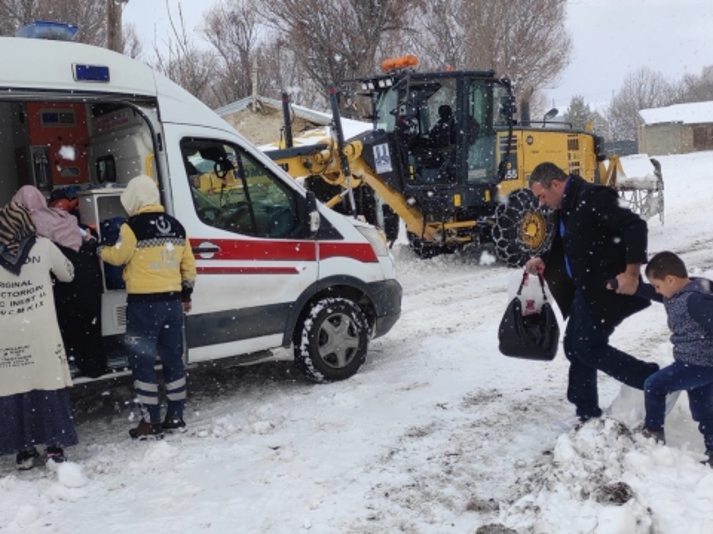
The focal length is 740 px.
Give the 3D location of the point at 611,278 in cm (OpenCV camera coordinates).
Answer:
(149, 7, 441)

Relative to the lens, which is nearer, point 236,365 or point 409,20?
point 236,365

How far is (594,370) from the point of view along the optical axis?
4.65 m

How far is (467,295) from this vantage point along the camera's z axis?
945 centimetres

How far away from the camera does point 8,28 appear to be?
25.0 metres

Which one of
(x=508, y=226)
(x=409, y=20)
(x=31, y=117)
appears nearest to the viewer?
(x=31, y=117)

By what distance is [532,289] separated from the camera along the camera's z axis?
4.91 m

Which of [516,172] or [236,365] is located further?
[516,172]

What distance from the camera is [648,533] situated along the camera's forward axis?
10.8ft

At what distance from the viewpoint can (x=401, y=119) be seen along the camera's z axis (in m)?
11.0

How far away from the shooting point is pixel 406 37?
3180 cm

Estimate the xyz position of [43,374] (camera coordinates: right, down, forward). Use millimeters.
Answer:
(-1904, 656, 4421)

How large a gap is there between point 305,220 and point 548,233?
6720mm

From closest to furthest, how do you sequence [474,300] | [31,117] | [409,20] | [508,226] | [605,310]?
[605,310]
[31,117]
[474,300]
[508,226]
[409,20]

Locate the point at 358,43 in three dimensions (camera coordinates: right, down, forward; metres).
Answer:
(0.08, -8.51, 28.19)

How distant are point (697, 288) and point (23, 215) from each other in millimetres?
3838

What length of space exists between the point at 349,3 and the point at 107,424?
2536 centimetres

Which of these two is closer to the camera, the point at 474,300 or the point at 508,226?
the point at 474,300

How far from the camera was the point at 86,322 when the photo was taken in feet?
16.5

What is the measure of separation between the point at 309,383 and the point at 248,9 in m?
29.9

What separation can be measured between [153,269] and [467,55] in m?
31.9

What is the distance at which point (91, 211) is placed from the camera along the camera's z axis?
5.87m

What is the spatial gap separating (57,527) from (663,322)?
5.80m
